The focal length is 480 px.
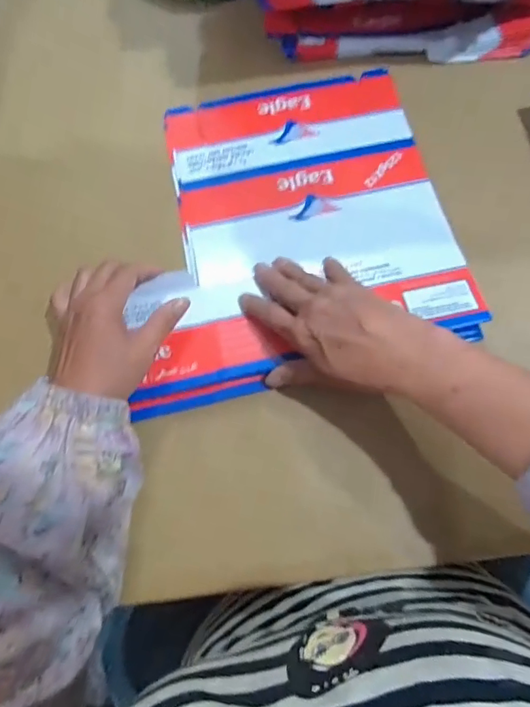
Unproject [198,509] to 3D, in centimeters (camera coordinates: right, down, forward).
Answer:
(-5.4, 12.6, 41.2)

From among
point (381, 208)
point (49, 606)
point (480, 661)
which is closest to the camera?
point (480, 661)

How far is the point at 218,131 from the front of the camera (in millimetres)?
476

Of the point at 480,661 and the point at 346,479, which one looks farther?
the point at 346,479

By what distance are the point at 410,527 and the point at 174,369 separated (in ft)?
0.724

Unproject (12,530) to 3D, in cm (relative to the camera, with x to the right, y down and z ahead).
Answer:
(-15.3, 10.6, 30.9)

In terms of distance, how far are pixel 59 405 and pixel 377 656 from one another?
24.4 centimetres

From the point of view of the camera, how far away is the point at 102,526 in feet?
1.103

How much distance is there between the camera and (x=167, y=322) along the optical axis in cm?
38.3

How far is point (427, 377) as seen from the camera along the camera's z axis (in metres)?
0.309

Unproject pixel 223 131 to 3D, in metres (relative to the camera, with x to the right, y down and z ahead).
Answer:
(-0.042, -0.227, 0.476)

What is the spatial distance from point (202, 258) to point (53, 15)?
0.353m

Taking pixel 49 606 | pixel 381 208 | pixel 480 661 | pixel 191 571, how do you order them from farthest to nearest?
pixel 381 208 → pixel 191 571 → pixel 49 606 → pixel 480 661

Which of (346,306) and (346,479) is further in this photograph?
(346,479)

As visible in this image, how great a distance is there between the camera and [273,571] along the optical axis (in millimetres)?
409

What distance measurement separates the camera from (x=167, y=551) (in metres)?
0.404

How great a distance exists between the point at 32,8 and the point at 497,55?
0.517 meters

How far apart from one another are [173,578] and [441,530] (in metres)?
0.211

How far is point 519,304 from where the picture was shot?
48.5cm

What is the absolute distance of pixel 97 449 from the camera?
336 mm

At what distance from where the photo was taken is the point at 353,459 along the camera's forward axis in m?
0.404

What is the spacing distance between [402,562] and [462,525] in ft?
0.174

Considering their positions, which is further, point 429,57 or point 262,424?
point 429,57
